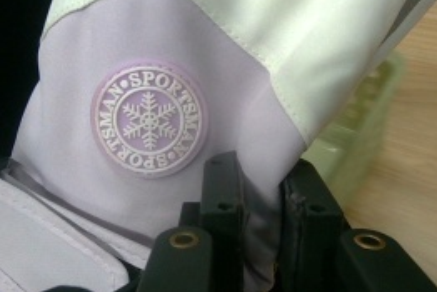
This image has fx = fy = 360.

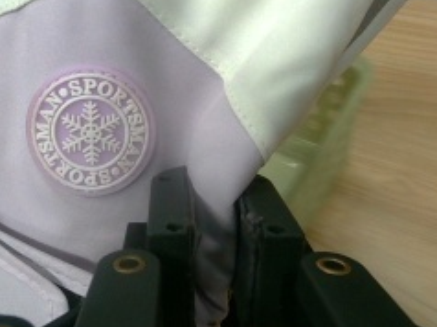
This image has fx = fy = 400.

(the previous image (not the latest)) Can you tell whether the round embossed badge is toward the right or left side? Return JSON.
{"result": "left"}
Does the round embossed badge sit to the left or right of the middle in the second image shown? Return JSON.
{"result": "left"}
